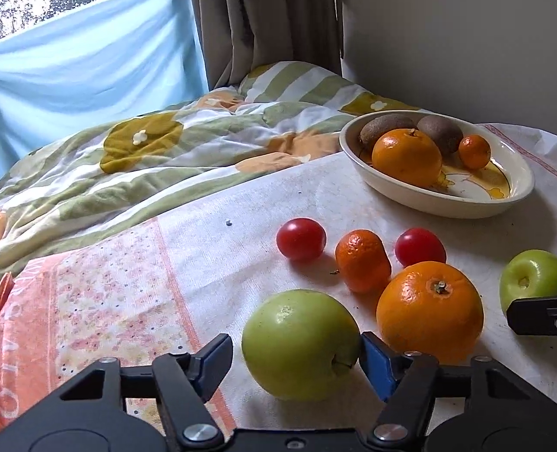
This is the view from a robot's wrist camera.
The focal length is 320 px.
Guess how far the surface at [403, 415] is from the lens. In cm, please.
6.1 centimetres.
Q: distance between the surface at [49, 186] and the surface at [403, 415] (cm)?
101.2 centimetres.
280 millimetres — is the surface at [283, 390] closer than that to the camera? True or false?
True.
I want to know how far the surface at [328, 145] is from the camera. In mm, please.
719 millimetres.
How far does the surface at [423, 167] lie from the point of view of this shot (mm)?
242 millimetres.
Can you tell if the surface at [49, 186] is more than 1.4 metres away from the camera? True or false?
False.
